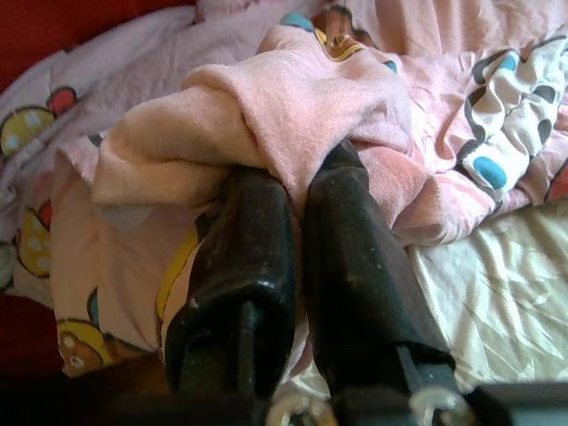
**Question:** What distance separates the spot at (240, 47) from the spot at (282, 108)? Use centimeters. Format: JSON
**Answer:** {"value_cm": 34.1}

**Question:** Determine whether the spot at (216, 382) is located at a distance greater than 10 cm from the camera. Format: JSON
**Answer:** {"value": false}

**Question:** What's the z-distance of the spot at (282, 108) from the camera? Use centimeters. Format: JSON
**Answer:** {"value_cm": 7.5}

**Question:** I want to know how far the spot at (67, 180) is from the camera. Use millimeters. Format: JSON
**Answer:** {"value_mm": 322}

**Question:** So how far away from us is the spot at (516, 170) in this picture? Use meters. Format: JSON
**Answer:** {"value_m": 0.289}

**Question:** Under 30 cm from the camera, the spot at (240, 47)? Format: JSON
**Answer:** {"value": false}

